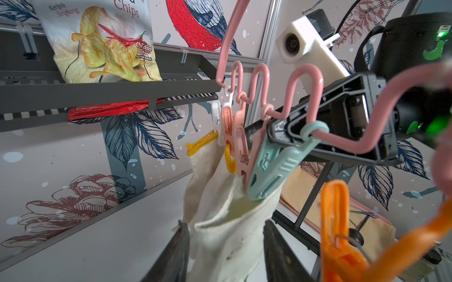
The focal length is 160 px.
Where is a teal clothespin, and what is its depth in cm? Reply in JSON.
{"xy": [276, 163], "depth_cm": 10.3}
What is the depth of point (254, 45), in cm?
70.8
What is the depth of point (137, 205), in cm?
49.1
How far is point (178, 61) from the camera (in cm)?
42.4
